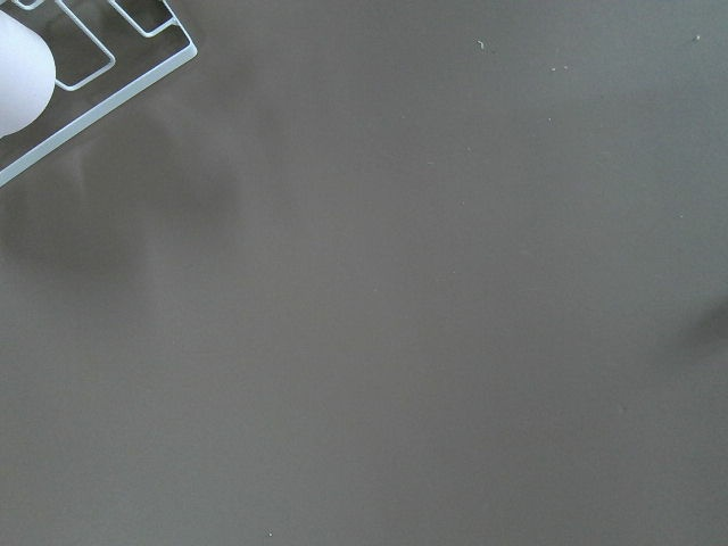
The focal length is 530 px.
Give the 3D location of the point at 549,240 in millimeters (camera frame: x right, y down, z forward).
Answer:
(143, -27, 408)

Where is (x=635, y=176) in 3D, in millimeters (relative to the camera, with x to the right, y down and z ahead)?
(211, -77, 413)

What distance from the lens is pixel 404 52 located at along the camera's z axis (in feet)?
1.376

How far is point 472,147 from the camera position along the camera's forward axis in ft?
1.356

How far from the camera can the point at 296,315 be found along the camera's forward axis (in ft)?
1.316

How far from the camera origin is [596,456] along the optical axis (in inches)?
15.53

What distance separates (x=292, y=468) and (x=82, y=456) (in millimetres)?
156

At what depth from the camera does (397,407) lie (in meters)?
0.396

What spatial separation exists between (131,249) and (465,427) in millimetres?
287

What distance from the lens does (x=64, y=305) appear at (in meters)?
0.400

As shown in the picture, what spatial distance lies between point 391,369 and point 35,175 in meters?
0.312

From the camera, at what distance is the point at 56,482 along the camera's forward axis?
38.9cm

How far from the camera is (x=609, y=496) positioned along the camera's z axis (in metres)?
0.392

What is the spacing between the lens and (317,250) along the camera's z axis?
40.6 centimetres

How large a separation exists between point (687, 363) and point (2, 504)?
0.522 m

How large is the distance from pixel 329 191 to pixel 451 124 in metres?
0.109

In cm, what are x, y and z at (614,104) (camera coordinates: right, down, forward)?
(19.8, -13.6, 41.7)

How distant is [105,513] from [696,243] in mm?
490
